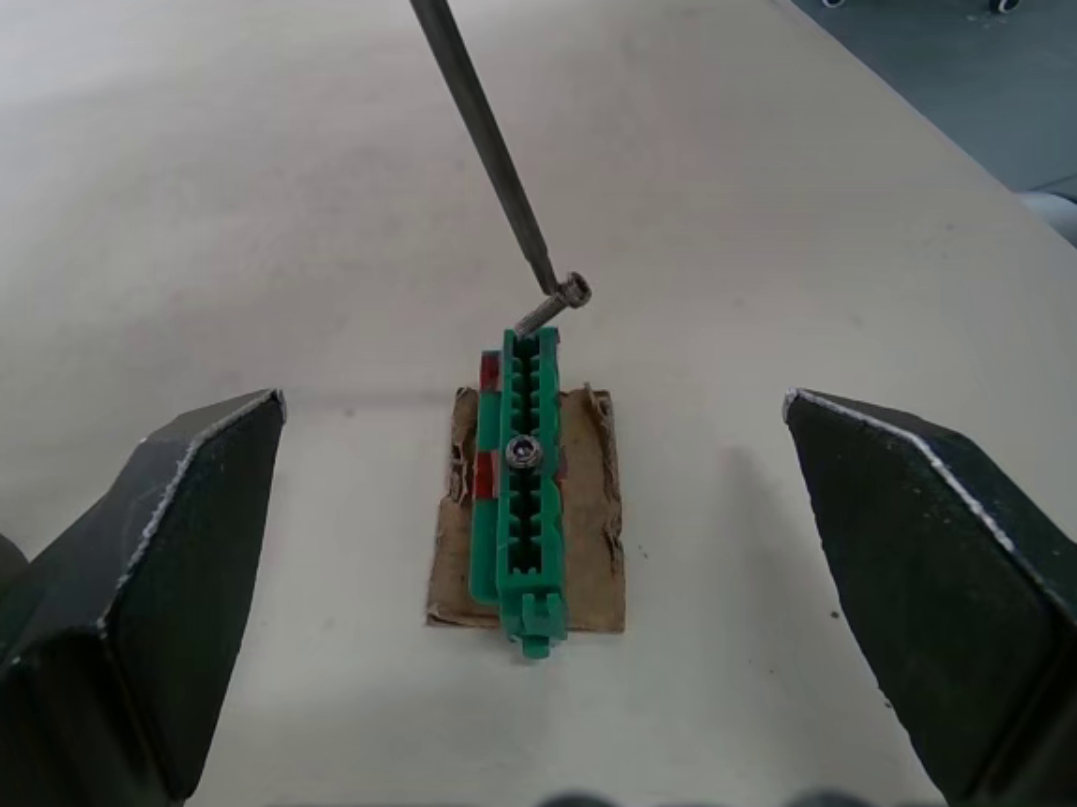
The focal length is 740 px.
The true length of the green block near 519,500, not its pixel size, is 0.047 m.
